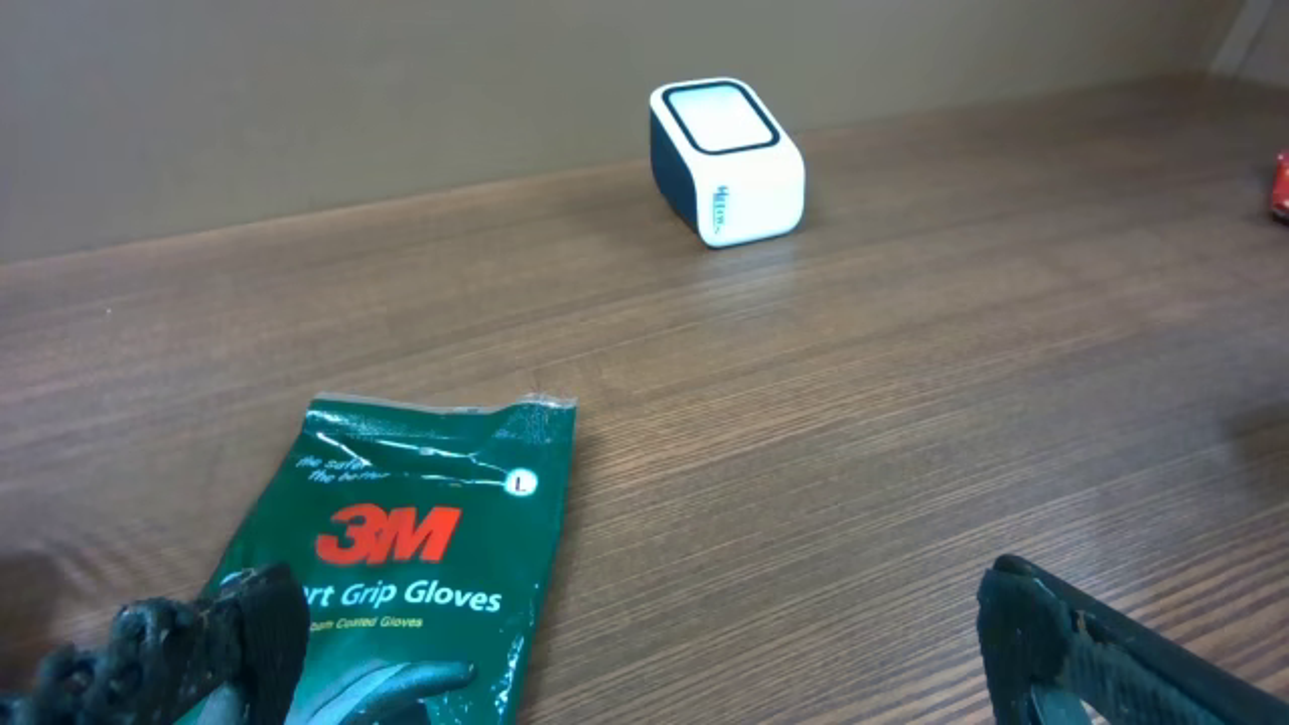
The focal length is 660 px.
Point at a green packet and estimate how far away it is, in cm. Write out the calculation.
Location: (409, 506)
Edges: (222, 559), (551, 562)
Size in the image = √((551 − 222)² + (562 − 559)²) = 329 px
True size ≈ 13.6 cm
Depth = focal length × true size / size in the image = 660 × 13.6 / 329 = 27.3 cm
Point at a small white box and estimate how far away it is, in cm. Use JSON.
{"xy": [728, 162], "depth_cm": 46.1}
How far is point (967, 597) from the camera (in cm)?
26.0
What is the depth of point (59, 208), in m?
0.485
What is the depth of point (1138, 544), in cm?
27.7
